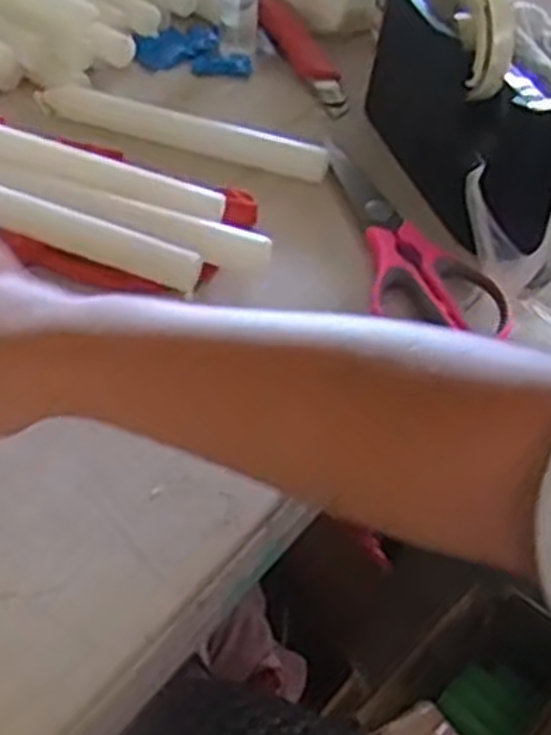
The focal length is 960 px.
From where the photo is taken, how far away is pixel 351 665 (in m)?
0.992

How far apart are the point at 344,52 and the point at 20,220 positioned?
315 millimetres

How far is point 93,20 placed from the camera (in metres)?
0.670

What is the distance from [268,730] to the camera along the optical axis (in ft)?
1.853

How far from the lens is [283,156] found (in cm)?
62.2

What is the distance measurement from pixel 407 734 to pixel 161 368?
65.9 cm

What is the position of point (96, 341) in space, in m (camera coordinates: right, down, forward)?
(-0.074, -0.011, 0.403)

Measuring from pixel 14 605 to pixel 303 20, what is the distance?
1.737 ft

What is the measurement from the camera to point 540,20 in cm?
67.9

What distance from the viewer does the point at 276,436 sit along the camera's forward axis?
15.68 inches

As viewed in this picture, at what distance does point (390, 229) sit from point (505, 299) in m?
0.084

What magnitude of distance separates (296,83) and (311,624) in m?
0.552

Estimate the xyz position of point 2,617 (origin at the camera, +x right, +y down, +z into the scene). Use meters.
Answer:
(-0.114, 0.104, 0.413)

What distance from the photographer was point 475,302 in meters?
0.572

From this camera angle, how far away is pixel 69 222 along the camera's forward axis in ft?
1.787

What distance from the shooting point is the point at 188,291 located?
1.736 feet

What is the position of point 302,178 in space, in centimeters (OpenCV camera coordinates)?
(1.8, -12.4, 62.4)

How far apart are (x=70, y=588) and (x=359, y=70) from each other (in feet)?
1.465
